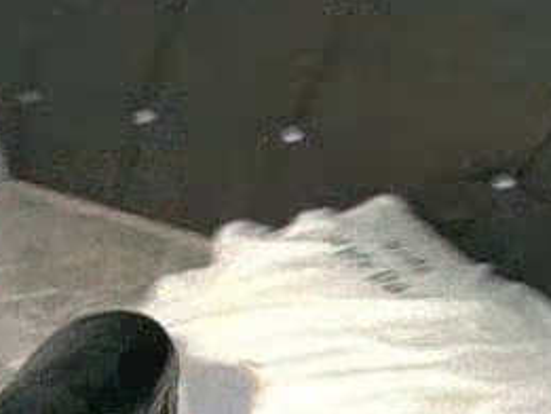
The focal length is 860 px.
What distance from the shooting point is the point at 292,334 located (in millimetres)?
652

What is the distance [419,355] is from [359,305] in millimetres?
82

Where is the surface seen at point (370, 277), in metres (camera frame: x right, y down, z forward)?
(0.074, 0.055, 0.670)

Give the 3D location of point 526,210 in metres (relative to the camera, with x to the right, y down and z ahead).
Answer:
(0.244, 0.002, 0.823)

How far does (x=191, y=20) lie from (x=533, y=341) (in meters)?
0.625

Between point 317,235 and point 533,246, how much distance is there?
22.2 centimetres

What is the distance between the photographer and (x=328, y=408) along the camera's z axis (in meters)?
0.565

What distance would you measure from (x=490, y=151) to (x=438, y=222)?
109 millimetres

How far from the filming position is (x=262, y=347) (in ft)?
2.165

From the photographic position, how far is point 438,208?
89.5 centimetres

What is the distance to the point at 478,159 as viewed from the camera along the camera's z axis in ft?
2.757

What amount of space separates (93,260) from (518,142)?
60.9cm

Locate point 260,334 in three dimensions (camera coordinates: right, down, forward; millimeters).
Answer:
(-12, 100, 676)

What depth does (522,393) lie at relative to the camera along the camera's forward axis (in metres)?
0.519

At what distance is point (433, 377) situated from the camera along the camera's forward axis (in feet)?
1.811

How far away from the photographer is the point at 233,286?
29.99 inches

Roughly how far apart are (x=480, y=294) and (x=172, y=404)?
542mm

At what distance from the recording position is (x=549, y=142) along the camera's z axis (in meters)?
0.780
